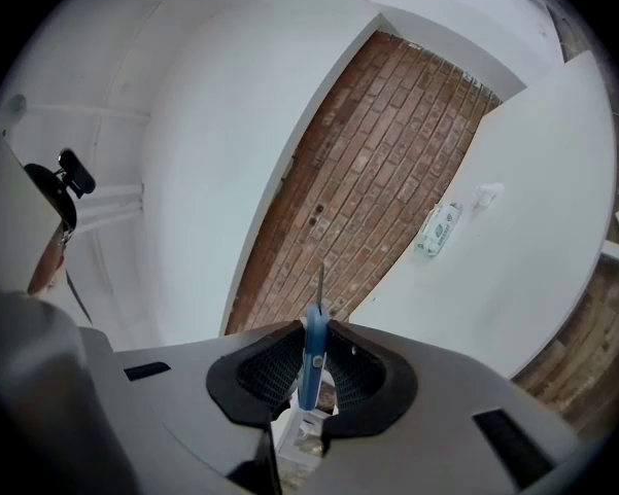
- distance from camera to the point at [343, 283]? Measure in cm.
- 77.0 cm
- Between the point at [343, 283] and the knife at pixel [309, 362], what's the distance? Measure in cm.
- 69.3 cm
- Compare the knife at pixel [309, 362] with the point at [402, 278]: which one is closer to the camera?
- the knife at pixel [309, 362]
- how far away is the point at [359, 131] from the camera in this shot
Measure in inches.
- 22.1 in
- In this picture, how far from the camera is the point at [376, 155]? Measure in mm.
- 571 mm
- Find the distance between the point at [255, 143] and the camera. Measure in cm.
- 57.9 cm
